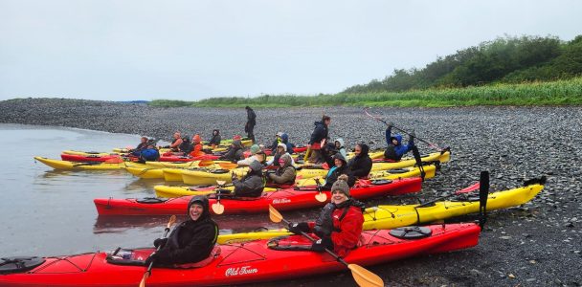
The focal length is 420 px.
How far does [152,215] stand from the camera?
872cm

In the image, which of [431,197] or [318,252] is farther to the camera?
[431,197]

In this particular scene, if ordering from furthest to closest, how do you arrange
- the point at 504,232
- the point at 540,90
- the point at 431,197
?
the point at 540,90
the point at 431,197
the point at 504,232

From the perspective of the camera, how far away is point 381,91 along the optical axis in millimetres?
49906

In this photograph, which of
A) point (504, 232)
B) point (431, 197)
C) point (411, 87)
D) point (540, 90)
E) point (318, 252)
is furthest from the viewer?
point (411, 87)

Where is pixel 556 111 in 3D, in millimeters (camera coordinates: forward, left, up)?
(19391, -12321, 1487)

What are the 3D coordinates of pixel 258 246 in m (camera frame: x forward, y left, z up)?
(5.91, 0.45, -1.46)

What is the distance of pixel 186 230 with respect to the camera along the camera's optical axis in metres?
5.31

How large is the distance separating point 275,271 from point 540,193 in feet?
18.1

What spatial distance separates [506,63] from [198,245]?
1622 inches

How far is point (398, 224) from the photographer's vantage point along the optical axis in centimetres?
702

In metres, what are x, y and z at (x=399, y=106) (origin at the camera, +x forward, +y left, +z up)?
(31.86, -8.28, 2.81)

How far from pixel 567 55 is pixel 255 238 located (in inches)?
1441

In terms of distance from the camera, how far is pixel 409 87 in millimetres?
48531

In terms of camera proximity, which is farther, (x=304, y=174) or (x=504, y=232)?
(x=304, y=174)

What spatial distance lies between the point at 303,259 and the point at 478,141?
1087cm

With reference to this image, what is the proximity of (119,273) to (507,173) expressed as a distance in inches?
331

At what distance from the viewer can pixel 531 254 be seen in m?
5.63

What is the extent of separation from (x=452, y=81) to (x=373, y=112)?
49.0 ft

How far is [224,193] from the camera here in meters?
8.71

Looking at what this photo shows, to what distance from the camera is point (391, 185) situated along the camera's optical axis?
29.9ft

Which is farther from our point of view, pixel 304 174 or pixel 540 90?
pixel 540 90

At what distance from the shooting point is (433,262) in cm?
586
